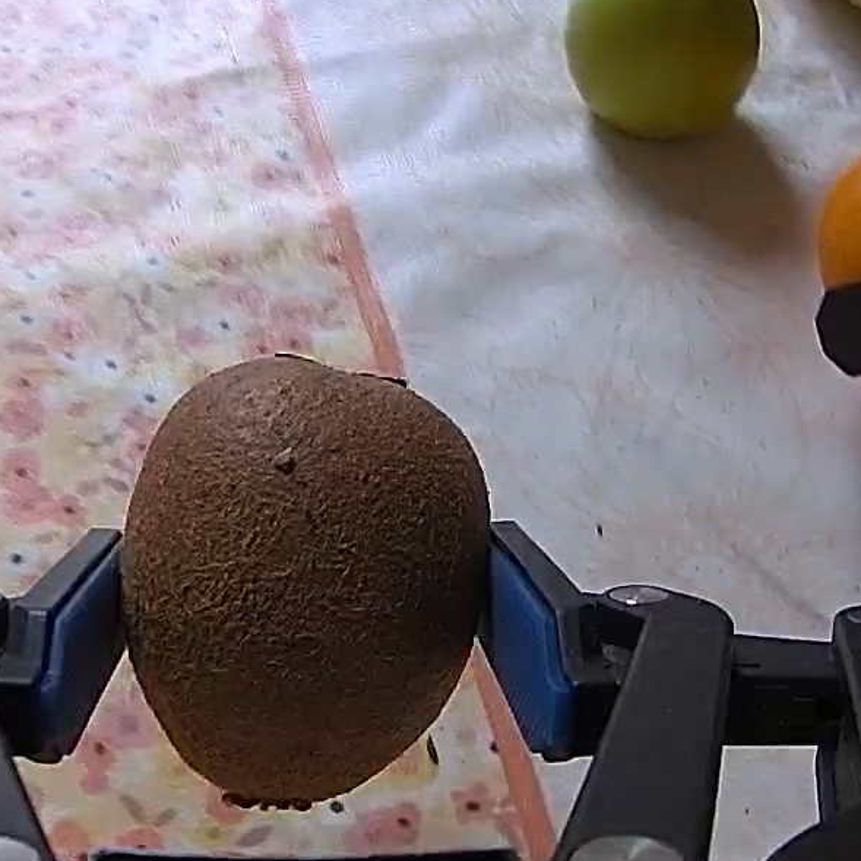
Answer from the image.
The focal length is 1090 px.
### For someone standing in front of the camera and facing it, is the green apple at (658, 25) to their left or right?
left

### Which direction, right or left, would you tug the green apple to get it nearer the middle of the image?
left

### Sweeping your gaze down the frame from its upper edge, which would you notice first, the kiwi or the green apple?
the green apple

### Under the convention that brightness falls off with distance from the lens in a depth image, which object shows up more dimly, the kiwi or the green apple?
the green apple

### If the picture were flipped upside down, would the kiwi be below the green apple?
no

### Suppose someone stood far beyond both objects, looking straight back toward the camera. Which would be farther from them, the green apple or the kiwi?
the kiwi

